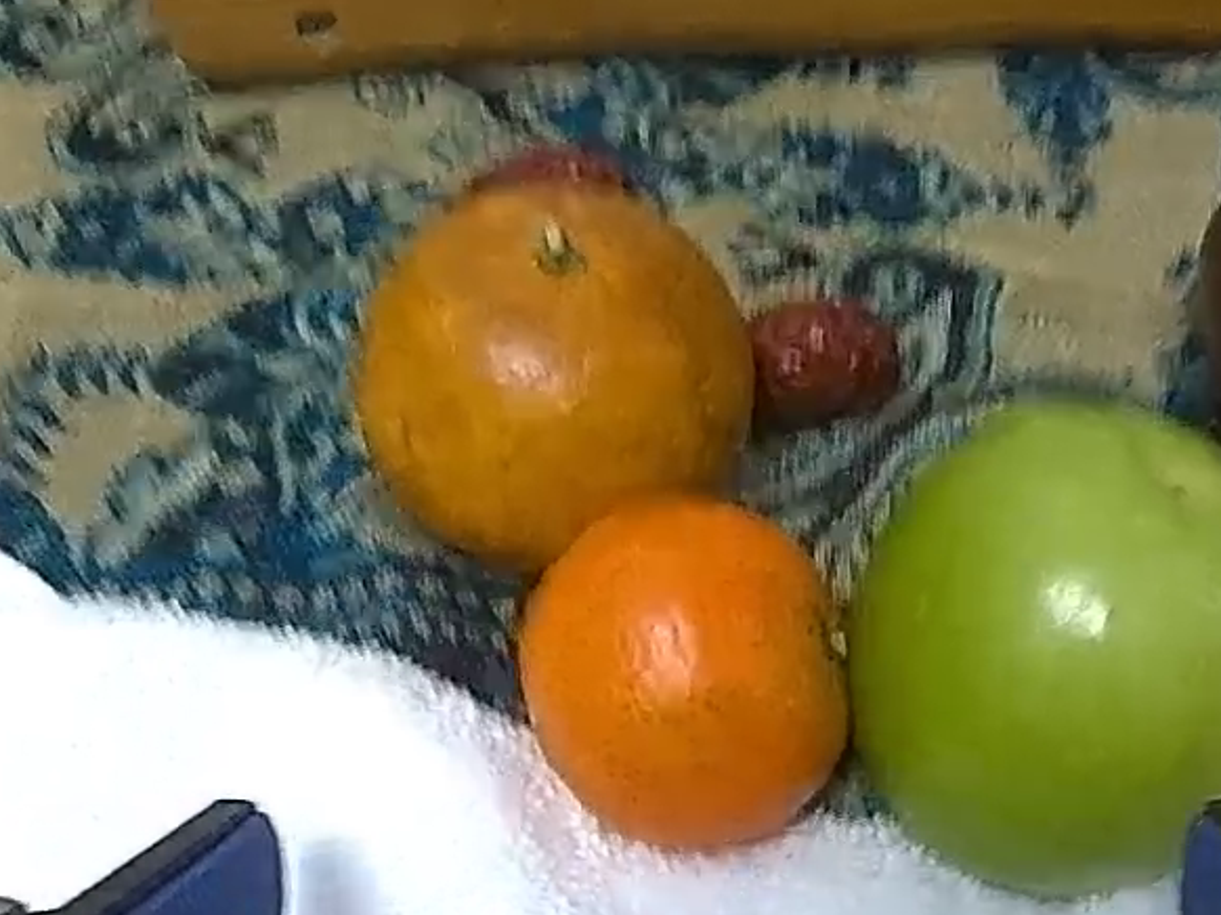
is the tangerine narrow enough for a gripper opening of 2 centimetres?
Options: Yes | No
Answer:
No
With the gripper camera fixed, should the green apple be shifted right or left to centre it horizontally?
Options: right | left
Answer:
left
Within the camera frame, is the bigger orange at (550, 366) situated up or down from the green apple?
Options: up | down
Answer:
up
